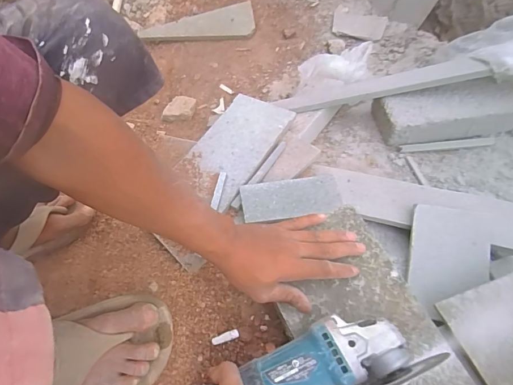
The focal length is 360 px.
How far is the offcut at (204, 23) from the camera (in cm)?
92.0
